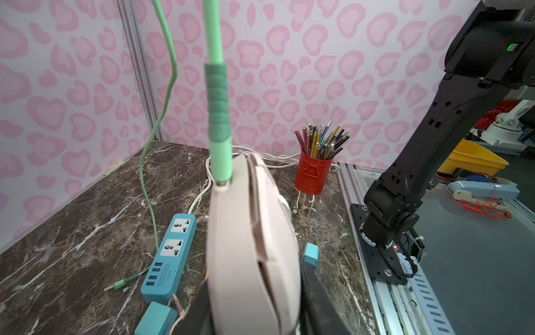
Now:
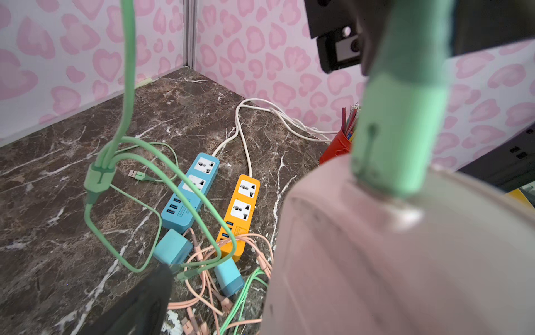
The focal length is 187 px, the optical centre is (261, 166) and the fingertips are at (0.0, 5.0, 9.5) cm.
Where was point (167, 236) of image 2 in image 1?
[149, 310]
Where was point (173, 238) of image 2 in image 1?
[155, 311]
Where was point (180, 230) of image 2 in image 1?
[163, 300]
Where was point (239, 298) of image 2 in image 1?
out of view
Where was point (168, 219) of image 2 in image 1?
[148, 293]
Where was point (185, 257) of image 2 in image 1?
[170, 327]
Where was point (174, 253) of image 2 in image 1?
[157, 326]
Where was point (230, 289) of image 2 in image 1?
out of view
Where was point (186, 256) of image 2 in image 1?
[171, 326]
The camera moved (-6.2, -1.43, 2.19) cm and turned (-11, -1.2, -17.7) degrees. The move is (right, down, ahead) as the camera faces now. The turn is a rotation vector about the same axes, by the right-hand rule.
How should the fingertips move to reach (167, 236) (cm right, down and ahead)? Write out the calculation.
In image 1: (149, 310)
Lens distortion: small
With the camera's turn undone = (149, 310) rotated by (11, 1.2, 17.7) degrees = (136, 225)
Disparity in x = 136 - 167 = -31 px
Pixels from centre = 136 - 261 = -125 px
Depth = (focal length · move right - pixels from centre · move ahead) / disparity = (187 · (-6.2) - (-125) · 2.19) / (-31) = (-1159.4 - (-273.75)) / (-31) = -885.65 / (-31) = 28.6 cm
Right of the camera ≈ -14.3 cm
Down from the camera ≈ 9.9 cm
From the fingertips = (right, down, depth) - fingertips = (-14.3, 9.9, 28.6) - (0.0, 5.0, 9.5) = (-14.3, 4.9, 19.1) cm
Between the fingers? no
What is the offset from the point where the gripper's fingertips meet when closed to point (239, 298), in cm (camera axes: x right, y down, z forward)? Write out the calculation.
In image 1: out of view, so can't triangulate
Depth by eye ≈ 27.1 cm
Right of the camera ≈ -3.1 cm
Down from the camera ≈ 17.8 cm
From the fingertips = (right, down, depth) - fingertips = (-3.1, 17.8, 27.1) - (0.0, 5.0, 9.5) = (-3.1, 12.8, 17.6) cm
Between the fingers? no
